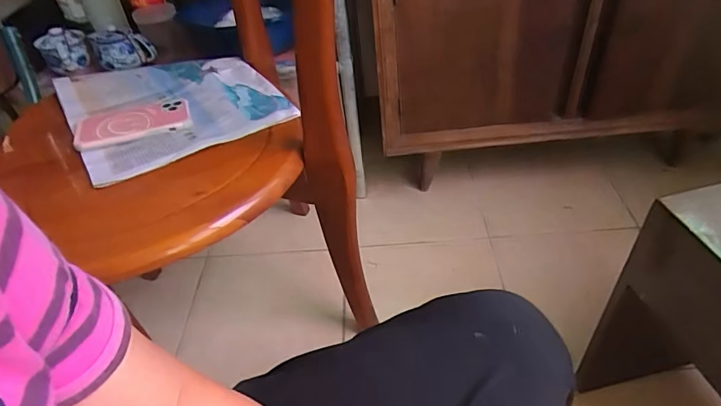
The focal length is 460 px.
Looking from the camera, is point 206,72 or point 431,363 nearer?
point 431,363

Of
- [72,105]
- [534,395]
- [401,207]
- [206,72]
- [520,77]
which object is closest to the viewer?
[534,395]

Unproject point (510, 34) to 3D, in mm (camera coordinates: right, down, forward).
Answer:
(263, -297, 810)

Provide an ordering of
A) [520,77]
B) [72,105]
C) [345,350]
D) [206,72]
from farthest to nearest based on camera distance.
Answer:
[520,77], [206,72], [72,105], [345,350]

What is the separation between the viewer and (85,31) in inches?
40.09

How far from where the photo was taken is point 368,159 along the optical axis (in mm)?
1237

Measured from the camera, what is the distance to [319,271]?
0.95 metres

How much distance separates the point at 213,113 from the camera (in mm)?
655

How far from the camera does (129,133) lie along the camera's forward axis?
2.008 ft

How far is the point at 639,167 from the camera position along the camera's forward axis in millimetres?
1007

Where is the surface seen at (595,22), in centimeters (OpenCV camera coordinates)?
(39.9, -30.7, 78.4)

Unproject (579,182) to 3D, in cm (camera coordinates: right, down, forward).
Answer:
(48.8, -4.5, 102.5)

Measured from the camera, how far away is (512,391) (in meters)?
0.31

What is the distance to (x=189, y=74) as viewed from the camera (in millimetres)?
744

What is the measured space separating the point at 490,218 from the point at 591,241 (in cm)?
20.2

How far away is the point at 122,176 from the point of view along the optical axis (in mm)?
550

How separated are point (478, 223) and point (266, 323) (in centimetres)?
47.9

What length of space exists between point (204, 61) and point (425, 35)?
0.39 m

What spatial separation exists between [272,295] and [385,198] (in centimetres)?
34.7

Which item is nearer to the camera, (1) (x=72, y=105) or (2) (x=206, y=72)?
(1) (x=72, y=105)

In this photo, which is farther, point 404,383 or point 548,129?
point 548,129

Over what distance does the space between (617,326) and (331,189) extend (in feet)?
1.24

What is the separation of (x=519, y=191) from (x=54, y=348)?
96.0 cm
